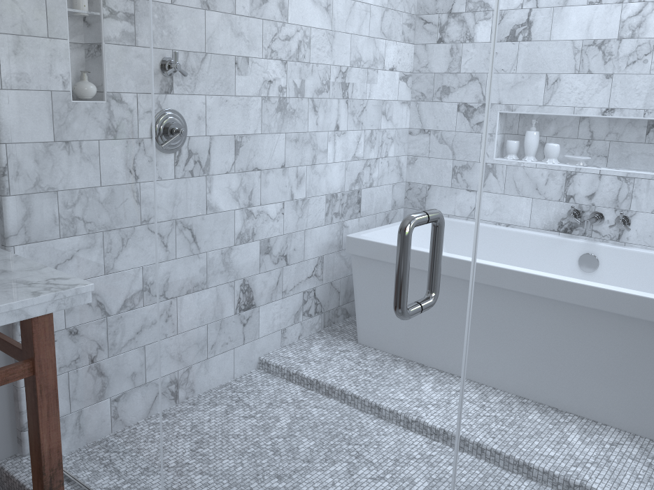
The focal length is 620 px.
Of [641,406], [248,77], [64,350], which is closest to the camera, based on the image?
[641,406]

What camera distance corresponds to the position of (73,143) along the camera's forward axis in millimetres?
4102

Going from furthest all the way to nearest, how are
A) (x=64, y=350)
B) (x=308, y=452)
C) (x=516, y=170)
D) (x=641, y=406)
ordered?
(x=516, y=170), (x=64, y=350), (x=641, y=406), (x=308, y=452)

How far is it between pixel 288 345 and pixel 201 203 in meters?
1.10

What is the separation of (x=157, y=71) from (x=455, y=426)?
3.00 m

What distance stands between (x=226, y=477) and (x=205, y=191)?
1.82m

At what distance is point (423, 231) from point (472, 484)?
2.10 metres

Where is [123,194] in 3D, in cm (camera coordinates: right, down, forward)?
(-131, -33, 399)

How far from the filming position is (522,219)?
186 inches

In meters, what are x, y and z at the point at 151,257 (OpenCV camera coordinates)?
(-1.10, 0.08, 3.88)

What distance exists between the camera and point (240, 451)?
325cm

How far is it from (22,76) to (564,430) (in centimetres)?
417

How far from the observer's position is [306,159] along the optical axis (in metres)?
4.50

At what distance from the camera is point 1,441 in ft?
6.86

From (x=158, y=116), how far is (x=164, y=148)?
0.92 feet

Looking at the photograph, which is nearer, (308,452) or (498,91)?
(308,452)

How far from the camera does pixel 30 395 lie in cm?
153

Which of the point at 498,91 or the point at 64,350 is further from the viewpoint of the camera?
the point at 498,91

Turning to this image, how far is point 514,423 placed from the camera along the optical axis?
11.5 feet

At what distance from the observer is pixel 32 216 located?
13.4ft

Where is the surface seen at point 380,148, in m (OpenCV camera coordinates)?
(0.42, -0.77, 4.94)

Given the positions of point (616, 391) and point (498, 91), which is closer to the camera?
point (616, 391)

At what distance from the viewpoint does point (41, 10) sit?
170 inches
